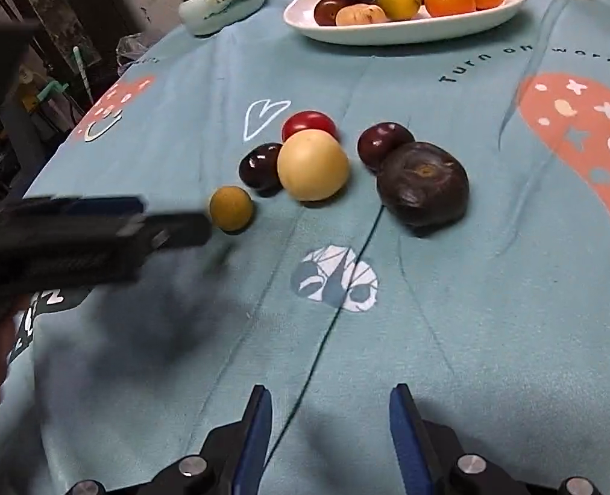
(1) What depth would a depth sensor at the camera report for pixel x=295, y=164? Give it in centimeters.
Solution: 18.9
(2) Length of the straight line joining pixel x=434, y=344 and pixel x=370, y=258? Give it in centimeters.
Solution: 5.2
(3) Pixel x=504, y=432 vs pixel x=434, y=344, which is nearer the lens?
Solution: pixel x=504, y=432
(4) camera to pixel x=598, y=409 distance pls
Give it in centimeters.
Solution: 9.7
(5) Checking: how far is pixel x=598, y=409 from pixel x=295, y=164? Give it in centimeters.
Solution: 17.9
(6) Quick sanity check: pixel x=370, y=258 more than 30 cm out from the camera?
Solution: Nope.
